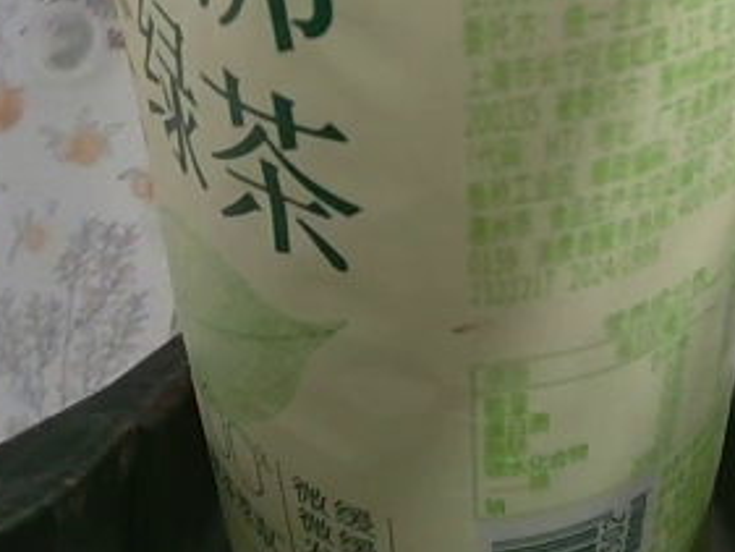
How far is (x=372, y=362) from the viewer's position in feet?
0.246

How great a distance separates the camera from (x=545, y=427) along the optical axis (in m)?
0.079

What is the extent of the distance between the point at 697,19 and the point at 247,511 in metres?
0.064

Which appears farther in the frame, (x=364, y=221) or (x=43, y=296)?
(x=43, y=296)

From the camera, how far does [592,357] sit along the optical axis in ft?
0.250

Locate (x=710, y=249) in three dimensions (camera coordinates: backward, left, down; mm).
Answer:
(-77, -26, -2)

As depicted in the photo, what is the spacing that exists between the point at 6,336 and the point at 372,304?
0.391 metres

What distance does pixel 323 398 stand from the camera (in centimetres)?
8.0

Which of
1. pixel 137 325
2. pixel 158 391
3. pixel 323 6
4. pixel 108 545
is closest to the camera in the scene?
pixel 323 6

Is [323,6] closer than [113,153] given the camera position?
Yes

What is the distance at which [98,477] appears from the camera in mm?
93

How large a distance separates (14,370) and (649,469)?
38.3 centimetres

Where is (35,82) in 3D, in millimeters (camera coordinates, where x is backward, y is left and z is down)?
(-437, 139, -82)

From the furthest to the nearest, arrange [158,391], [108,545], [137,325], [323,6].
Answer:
[137,325]
[158,391]
[108,545]
[323,6]

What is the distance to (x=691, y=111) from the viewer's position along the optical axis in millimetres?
67

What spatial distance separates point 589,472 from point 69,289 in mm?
371

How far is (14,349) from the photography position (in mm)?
433

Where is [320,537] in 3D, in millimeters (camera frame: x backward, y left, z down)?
(-92, 4, 23)

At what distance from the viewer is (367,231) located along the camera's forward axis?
6.8cm

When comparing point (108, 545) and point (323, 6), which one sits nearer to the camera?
point (323, 6)

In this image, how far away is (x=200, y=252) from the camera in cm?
8.1

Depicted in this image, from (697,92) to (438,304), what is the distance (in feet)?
0.074

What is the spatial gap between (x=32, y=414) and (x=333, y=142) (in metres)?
0.393
